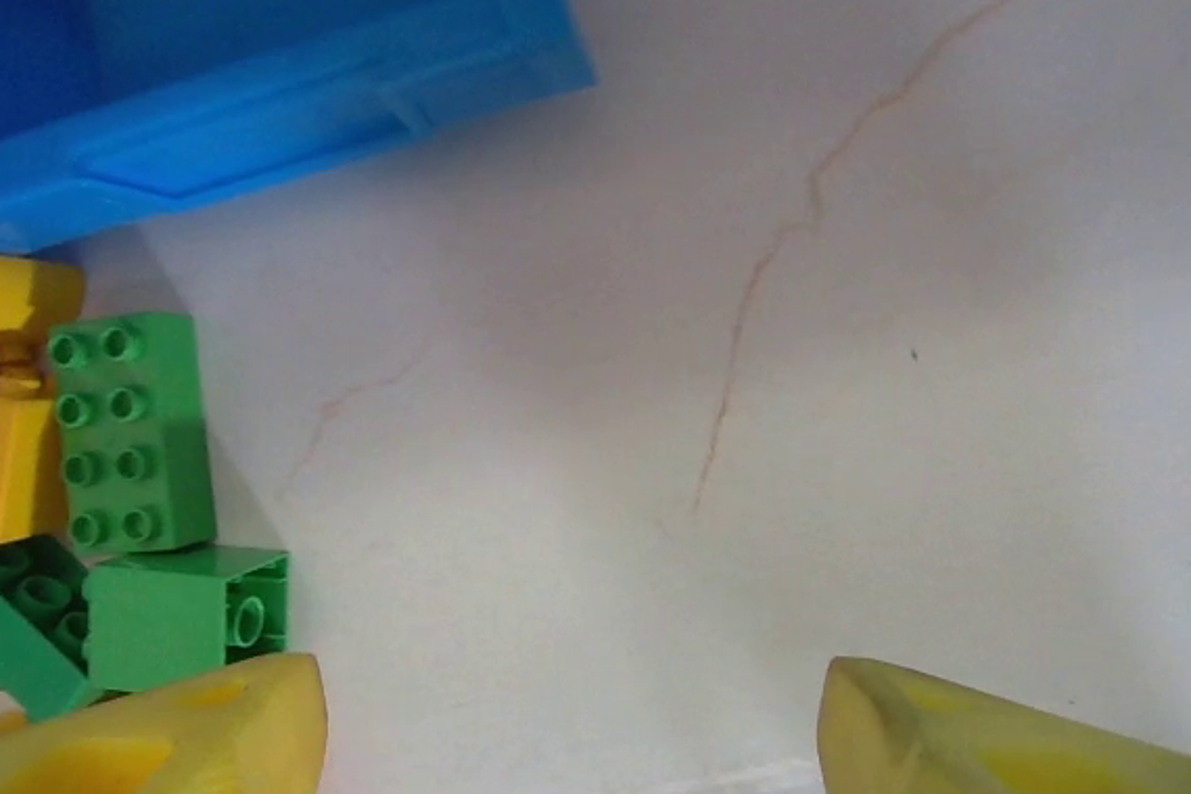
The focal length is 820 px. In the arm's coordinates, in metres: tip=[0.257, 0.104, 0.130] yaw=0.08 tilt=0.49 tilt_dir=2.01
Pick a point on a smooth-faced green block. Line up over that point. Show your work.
Smooth-faced green block: at (174, 617)
Where the gripper would land: (657, 531)
Offset right in the image: about -0.117 m
Offset up in the image: about -0.021 m
Image right, in the arm's axes = (cos(yaw), sin(yaw)) = (cos(0.08), sin(0.08)) = (0.997, 0.080)
Image up, in the arm's axes = (-sin(yaw), cos(yaw)) = (-0.080, 0.997)
Move = offset right * image right + offset up * image up = -0.117 * (0.997, 0.080) + (-0.021) * (-0.080, 0.997) = (-0.115, -0.030) m
Target = tip + move = (0.257, 0.104) + (-0.115, -0.030) = (0.142, 0.074) m
Distance to move = sqrt((-0.115)^2 + (-0.030)^2) = 0.119 m
Lined up to begin with (within 0.02 m)? 0.119 >= 0.02, so no
